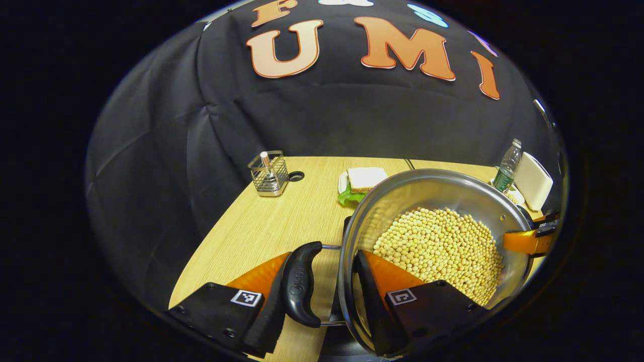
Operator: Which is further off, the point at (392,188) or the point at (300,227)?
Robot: the point at (300,227)
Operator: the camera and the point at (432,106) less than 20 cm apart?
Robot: no
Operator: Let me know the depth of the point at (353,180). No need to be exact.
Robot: 37 cm
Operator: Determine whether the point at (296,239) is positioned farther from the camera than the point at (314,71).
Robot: no
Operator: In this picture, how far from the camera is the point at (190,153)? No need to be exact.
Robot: 42 cm
